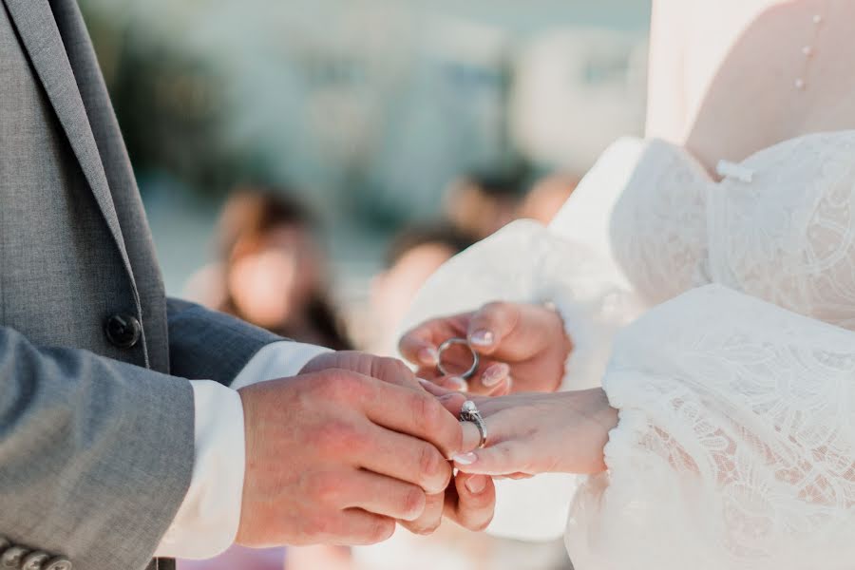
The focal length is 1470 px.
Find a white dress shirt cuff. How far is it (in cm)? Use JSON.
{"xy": [223, 455], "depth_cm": 70.2}
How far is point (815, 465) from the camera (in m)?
0.701
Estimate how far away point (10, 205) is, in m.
0.734
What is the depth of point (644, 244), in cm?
90.9
